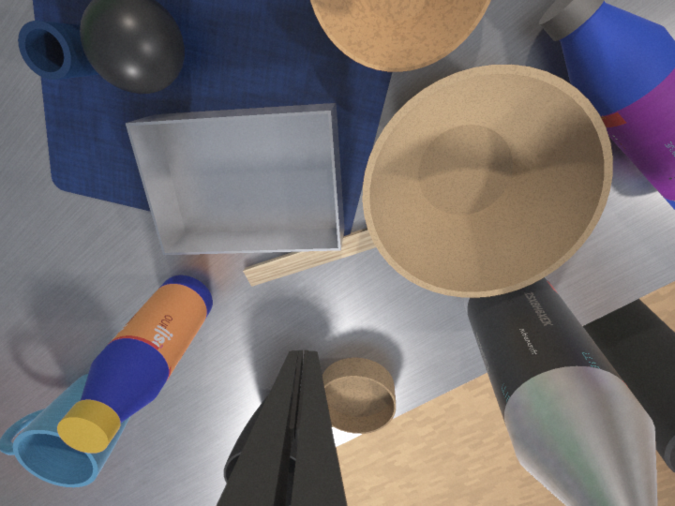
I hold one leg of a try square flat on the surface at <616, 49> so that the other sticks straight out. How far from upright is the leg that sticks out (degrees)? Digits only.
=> 22
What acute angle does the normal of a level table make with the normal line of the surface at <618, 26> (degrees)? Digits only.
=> 29
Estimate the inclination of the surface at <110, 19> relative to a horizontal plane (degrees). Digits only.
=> 24
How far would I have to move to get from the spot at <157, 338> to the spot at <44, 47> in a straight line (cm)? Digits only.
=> 20
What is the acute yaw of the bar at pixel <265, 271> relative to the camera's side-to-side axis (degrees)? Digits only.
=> 22
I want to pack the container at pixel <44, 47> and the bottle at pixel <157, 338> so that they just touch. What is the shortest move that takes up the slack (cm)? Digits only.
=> 16
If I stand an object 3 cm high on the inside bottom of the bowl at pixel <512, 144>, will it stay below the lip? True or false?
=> true
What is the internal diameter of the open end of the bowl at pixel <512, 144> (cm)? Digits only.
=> 14
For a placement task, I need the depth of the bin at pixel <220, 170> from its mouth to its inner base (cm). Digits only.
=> 4
